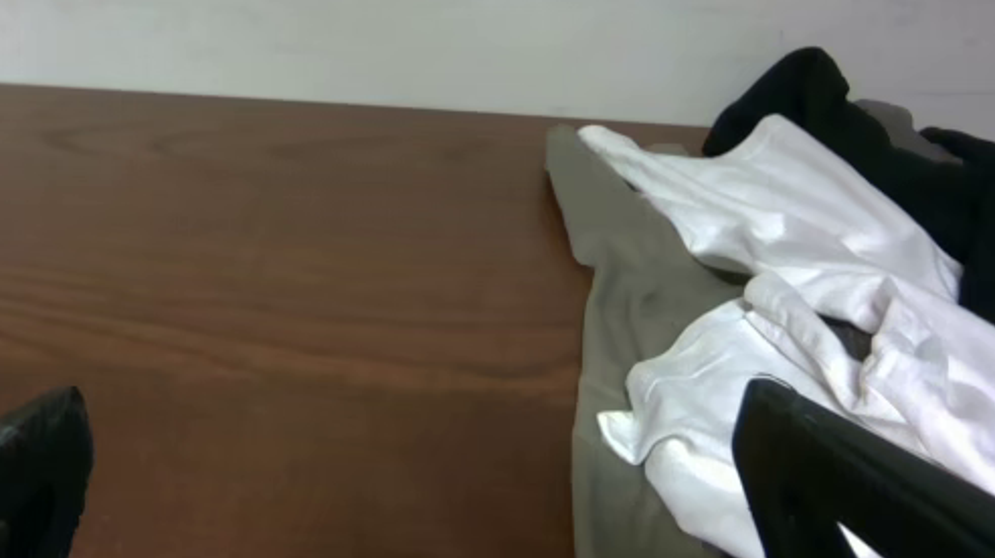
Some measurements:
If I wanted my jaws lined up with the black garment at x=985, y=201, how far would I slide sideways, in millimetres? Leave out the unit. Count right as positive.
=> +340
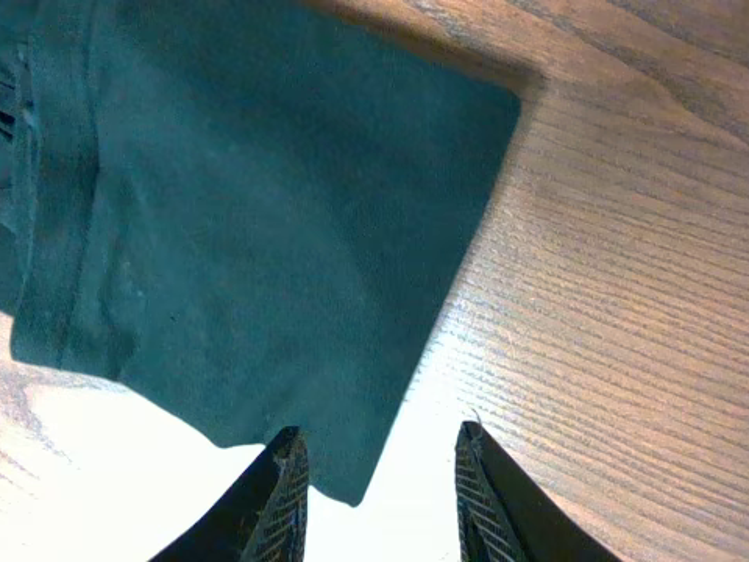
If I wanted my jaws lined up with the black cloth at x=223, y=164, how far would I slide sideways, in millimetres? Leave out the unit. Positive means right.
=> -64
